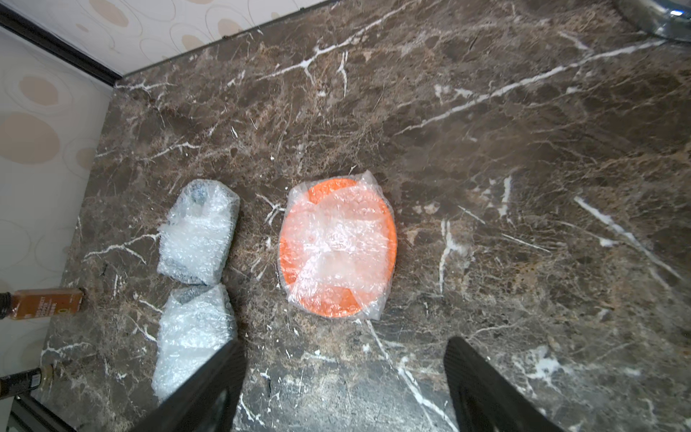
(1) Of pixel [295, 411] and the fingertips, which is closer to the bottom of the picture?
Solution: Pixel [295, 411].
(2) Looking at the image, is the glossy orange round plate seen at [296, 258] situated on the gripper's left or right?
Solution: Left.
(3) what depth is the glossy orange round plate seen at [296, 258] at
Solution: 28.3 centimeters.
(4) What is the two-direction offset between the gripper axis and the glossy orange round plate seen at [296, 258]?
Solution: Left: 5.8 centimeters, down: 8.1 centimeters.
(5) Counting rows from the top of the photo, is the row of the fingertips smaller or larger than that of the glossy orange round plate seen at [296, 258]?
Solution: Larger.
